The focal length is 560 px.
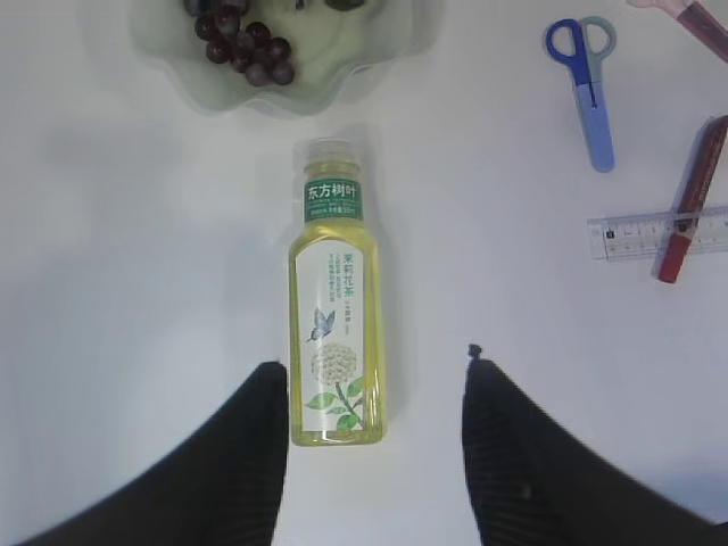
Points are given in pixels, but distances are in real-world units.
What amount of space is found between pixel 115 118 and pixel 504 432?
1.477 ft

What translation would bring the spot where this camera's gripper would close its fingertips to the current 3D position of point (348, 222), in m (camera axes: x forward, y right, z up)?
(0.258, -0.013, 0.054)

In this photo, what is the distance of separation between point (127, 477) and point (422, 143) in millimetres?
330

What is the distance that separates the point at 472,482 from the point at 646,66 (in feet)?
1.384

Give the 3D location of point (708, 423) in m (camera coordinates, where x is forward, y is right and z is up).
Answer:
(0.388, 0.236, -0.116)

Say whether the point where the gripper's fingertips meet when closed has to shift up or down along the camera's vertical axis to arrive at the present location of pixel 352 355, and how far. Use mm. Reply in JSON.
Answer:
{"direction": "down", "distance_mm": 32}

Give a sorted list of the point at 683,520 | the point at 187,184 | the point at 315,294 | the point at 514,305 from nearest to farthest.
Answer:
the point at 683,520 < the point at 315,294 < the point at 514,305 < the point at 187,184

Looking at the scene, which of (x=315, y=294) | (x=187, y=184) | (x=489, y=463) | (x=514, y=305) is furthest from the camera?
(x=187, y=184)

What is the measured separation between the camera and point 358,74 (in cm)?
44.8

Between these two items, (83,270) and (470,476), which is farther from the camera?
(83,270)

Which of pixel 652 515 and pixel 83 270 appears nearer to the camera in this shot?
pixel 652 515

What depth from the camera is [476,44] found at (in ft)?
1.463

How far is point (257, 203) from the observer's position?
0.436 m

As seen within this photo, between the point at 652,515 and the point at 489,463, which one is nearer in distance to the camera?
the point at 652,515

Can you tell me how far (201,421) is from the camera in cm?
41.2

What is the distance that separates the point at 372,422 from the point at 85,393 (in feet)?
0.738

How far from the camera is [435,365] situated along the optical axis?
40.6 cm

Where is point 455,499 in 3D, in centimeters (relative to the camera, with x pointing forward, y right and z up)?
(39.1, 6.3, -17.0)

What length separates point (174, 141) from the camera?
0.449 m

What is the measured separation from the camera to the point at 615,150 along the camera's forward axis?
42.4cm

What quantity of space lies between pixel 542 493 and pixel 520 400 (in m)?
0.027

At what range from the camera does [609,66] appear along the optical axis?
43.5 cm

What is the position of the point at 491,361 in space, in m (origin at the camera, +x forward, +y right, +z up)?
(0.405, 0.092, -0.077)

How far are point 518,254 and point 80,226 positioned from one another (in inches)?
13.34

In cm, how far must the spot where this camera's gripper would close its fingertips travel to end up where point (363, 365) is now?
23.4

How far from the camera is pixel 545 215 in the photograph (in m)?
0.419

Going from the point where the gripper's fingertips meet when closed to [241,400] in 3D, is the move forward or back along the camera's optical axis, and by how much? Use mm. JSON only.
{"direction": "back", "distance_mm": 22}
